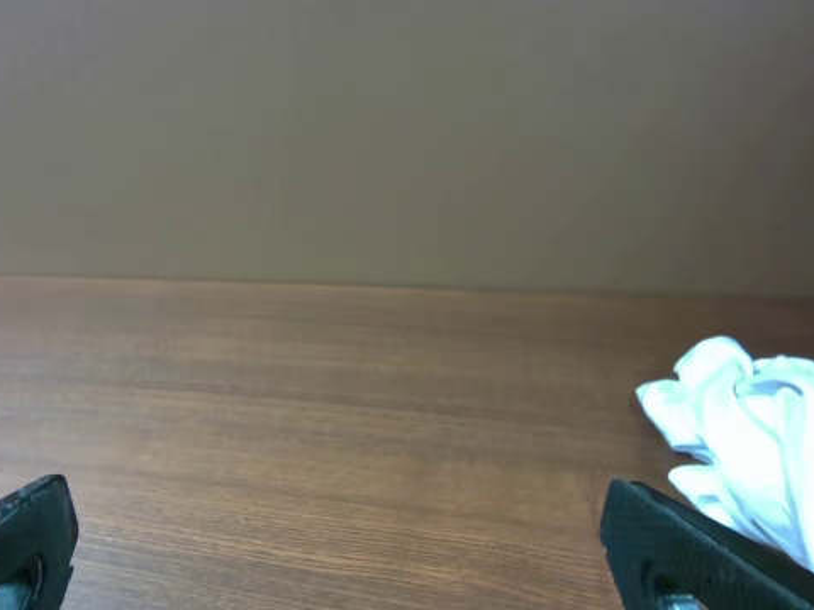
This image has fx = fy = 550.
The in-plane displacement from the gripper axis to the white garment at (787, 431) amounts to 221 mm to the right and 103 mm down.
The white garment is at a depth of 276 mm.
